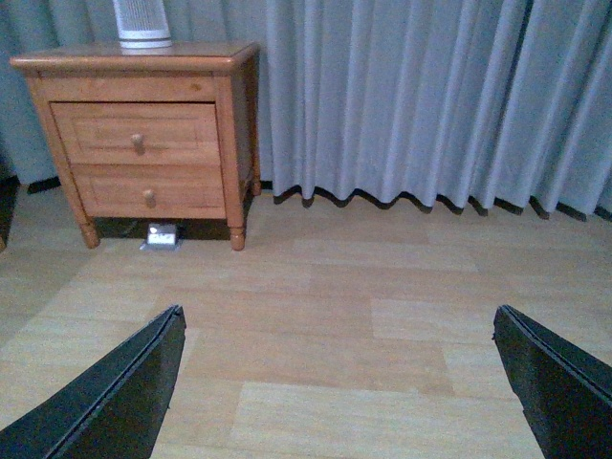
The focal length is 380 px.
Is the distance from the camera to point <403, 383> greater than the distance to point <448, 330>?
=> no
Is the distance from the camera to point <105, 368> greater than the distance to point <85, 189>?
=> no
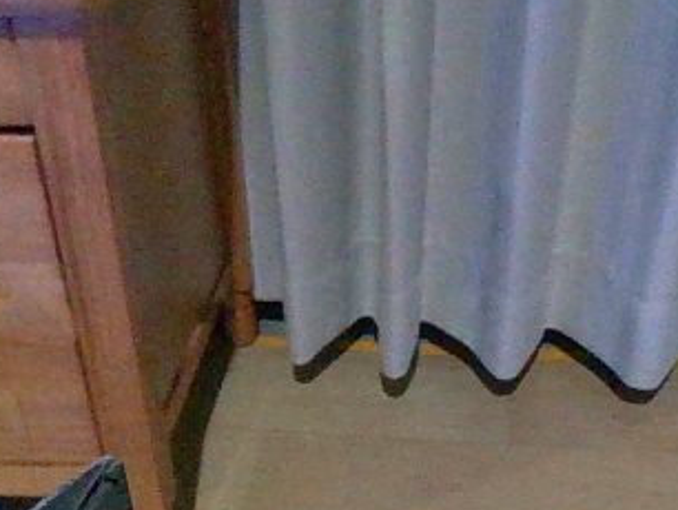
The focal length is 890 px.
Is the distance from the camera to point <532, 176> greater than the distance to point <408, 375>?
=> no
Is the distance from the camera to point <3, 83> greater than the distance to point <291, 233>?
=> no
